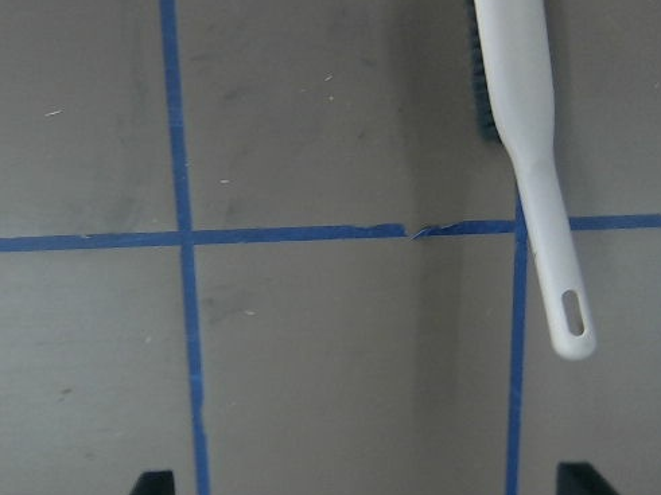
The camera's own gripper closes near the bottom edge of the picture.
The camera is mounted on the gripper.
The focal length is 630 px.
So is the handle located at (x=562, y=287) left of the fingers, or right of them? -> right
tcp to the handle located at (x=562, y=287) along the approach axis, how far
(in cm) A rough figure will do. -> approx. 21cm
